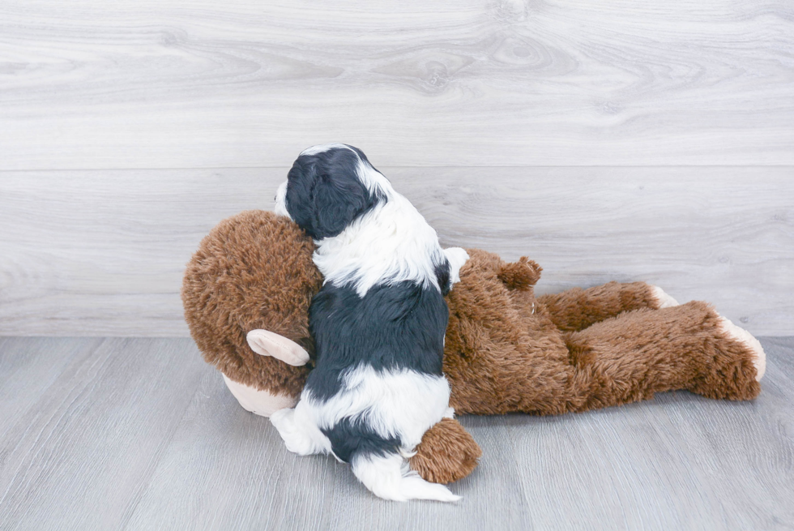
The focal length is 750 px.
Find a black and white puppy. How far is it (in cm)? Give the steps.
Location: (370, 321)
Edge pixels: (351, 146), (387, 498)
Size in pixels = √((387 − 351)² + (498 − 146)²) = 354 px
Actual size ≈ 29.0 cm
Distance = focal length × actual size / size in pixels = 750 × 29.0 / 354 = 61.4 cm
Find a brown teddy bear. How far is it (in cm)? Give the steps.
Location: (481, 336)
Edge pixels: (185, 304), (761, 369)
Size in pixels = √((761 − 185)² + (369 − 304)²) = 580 px
Actual size ≈ 53.5 cm
Distance = focal length × actual size / size in pixels = 750 × 53.5 / 580 = 69.2 cm
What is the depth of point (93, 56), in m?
0.740
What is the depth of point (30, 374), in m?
0.800
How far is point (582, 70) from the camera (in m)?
0.733
